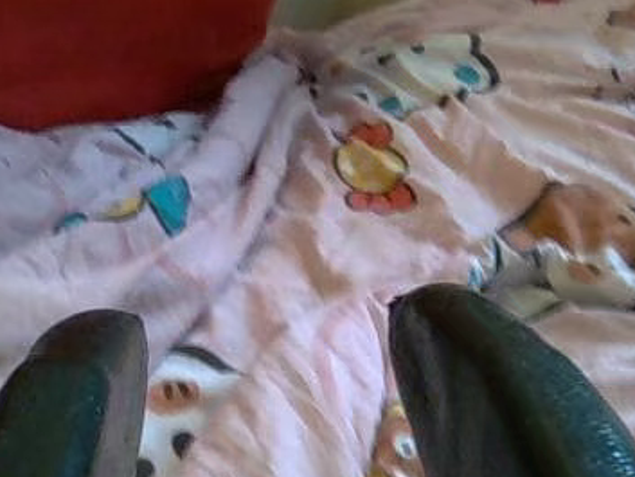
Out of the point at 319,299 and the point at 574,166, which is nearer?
the point at 319,299

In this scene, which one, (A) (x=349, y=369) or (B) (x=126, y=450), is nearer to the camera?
(B) (x=126, y=450)

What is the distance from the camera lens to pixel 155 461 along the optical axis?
15.77 inches

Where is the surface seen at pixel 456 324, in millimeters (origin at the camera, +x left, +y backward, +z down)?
(-16, -85, 10)

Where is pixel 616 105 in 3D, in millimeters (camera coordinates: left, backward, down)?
(-290, -742, -128)

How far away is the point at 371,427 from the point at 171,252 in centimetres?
18.1

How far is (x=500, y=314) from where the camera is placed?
0.086 meters

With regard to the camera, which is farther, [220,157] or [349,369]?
[220,157]

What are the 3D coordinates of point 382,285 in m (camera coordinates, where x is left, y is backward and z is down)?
(-0.043, -0.499, 0.033)

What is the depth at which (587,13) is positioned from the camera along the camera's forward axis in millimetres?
911

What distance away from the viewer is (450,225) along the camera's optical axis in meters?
0.576

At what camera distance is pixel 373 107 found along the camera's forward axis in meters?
0.712

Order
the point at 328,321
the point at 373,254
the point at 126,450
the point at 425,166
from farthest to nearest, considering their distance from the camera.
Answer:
the point at 425,166, the point at 373,254, the point at 328,321, the point at 126,450

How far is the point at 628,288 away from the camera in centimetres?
48.8

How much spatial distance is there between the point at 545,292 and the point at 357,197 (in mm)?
179

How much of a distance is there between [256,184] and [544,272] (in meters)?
0.232

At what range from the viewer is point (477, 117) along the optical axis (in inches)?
27.77

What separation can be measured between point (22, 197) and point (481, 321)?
1.459 ft

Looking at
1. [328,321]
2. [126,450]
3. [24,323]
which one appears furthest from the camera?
[328,321]

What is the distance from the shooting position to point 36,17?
51.9cm

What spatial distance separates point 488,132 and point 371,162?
122 millimetres

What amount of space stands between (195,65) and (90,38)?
0.162 meters

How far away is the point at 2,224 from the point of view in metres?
0.445
